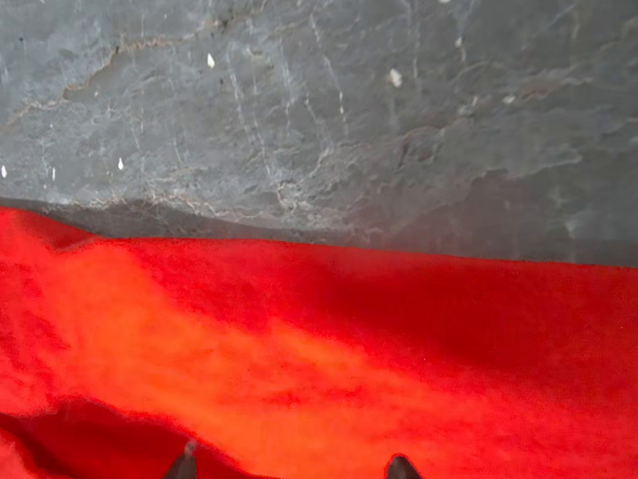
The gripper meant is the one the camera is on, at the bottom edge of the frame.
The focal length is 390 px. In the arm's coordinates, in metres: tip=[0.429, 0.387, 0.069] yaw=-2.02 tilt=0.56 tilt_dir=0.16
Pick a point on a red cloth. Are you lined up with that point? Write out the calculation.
Red cloth: at (630, 419)
Going straight down, the gripper lands at: (333, 398)
Gap right in the picture ≈ 0.087 m
Gap up in the picture ≈ 0.003 m
Picture right, in the arm's axes = (cos(yaw), sin(yaw)) = (cos(-2.02), sin(-2.02)) = (-0.434, -0.901)
Picture up, in the arm's axes = (-sin(yaw), cos(yaw)) = (0.901, -0.434)
Move = gap right × picture right + gap up × picture up = 0.087 × (-0.434, -0.901) + 0.003 × (0.901, -0.434) = (-0.035, -0.080) m
Goal = tip + move = (0.429, 0.387) + (-0.035, -0.080) = (0.394, 0.307) m
Length of the move = √((-0.035)² + (-0.080)²) = 0.087 m
Lined up (within 0.02 m)? 0.087 ≥ 0.02, so no
